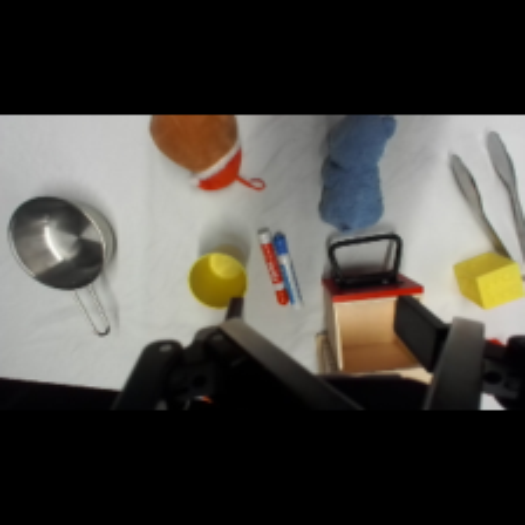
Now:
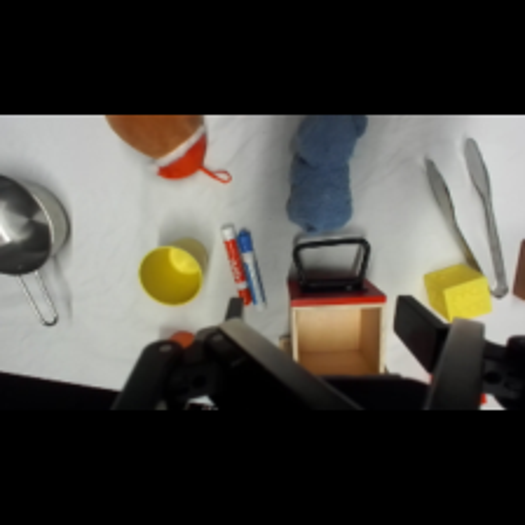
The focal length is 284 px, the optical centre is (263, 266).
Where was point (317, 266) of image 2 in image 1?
[351, 263]
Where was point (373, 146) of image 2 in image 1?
[399, 146]
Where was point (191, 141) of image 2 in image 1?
[230, 154]
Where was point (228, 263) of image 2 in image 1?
[265, 266]
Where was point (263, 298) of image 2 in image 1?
[300, 297]
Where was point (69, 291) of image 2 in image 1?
[115, 302]
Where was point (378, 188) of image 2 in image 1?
[405, 185]
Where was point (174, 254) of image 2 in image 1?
[214, 260]
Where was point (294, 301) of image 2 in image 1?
[335, 297]
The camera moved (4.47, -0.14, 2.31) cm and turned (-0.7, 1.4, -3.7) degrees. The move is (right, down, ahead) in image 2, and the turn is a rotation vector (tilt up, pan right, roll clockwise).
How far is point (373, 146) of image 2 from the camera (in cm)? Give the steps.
Match in image 1: (399, 146)
Lens distortion: small
Corrected for the turn = (399, 146) rotated by (0.7, -1.4, 3.7) degrees = (399, 152)
Disparity in x = 399 − 373 = 26 px
Pixels from centre = 399 − 263 = 136 px
Depth = (focal length × move right − pixels from centre × move ahead) / disparity = (284 × 4.47 − 136 × 2.31) / 26 = (1269.48 − 314.16) / 26 = 955.32 / 26 = 36.7 cm
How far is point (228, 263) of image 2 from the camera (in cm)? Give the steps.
Match in image 1: (265, 266)
Lens distortion: small
Corrected for the turn = (265, 266) rotated by (0.7, -1.4, 3.7) degrees = (258, 262)
Disparity in x = 258 − 228 = 30 px
Pixels from centre = 258 − 263 = -5 px
Depth = (focal length × move right − pixels from centre × move ahead) / disparity = (284 × 4.47 − (-5) × 2.31) / 30 = (1269.48 − (-11.55)) / 30 = 1281.03 / 30 = 42.7 cm
